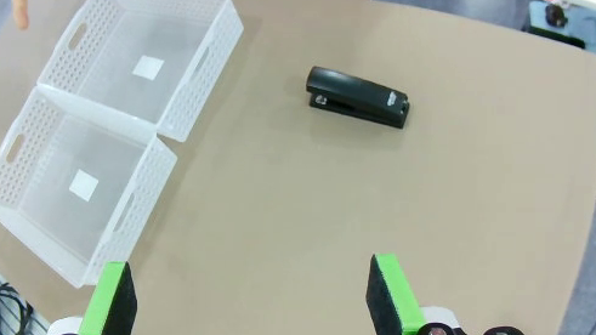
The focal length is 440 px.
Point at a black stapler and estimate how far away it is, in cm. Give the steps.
Pixel: (339, 92)
Edges: (306, 84), (408, 109)
Size in pixels = √((408 - 306)² + (109 - 84)²) = 105 px
Actual size ≈ 11.8 cm
Depth = focal length · actual size / size in pixels = 440 · 11.8 / 105 = 49.4 cm
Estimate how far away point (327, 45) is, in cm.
56.3
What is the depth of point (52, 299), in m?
0.579
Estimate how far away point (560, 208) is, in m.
0.374
